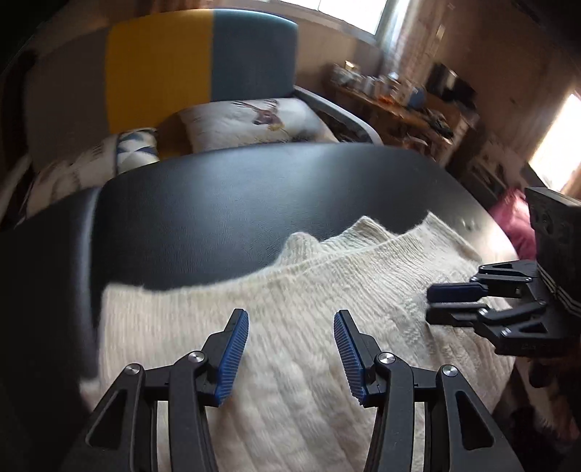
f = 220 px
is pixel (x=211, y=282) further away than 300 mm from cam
no

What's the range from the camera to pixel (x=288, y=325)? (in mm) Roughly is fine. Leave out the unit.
155

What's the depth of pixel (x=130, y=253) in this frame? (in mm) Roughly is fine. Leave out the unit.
184

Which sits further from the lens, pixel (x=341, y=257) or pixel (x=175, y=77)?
pixel (x=175, y=77)

